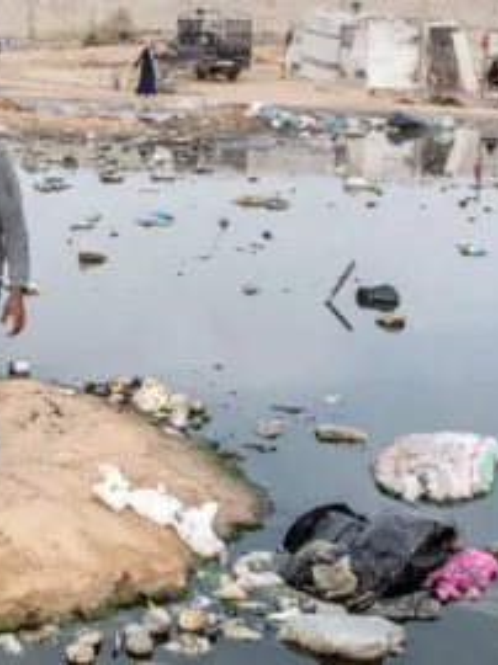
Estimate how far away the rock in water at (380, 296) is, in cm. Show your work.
Opposite edges: (355, 299), (400, 296)
Physical span ≈ 34.1 cm
Span in pixels = √((400 - 355)² + (299 - 296)²) = 45 px
Focal length ≈ 1240 px
Distance = focal length · physical span / span in pixels = 1240 · 34.1 / 45 = 939.6 cm
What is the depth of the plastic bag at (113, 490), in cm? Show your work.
Opposite edges: (112, 465), (112, 509)
Physical span ≈ 17.6 cm
Span in pixels = 509 - 465 = 44 px
Distance = focal length · physical span / span in pixels = 1240 · 17.6 / 44 = 496.0 cm
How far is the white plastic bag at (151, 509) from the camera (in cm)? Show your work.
Opposite edges: (129, 492), (179, 514)
Physical span ≈ 21.6 cm
Span in pixels = √((179 - 129)² + (514 - 492)²) = 55 px
Distance = focal length · physical span / span in pixels = 1240 · 21.6 / 55 = 487.0 cm
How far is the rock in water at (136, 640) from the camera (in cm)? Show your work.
Opposite edges: (138, 623), (138, 658)
Physical span ≈ 11.5 cm
Span in pixels = 658 - 623 = 35 px
Distance = focal length · physical span / span in pixels = 1240 · 11.5 / 35 = 407.4 cm
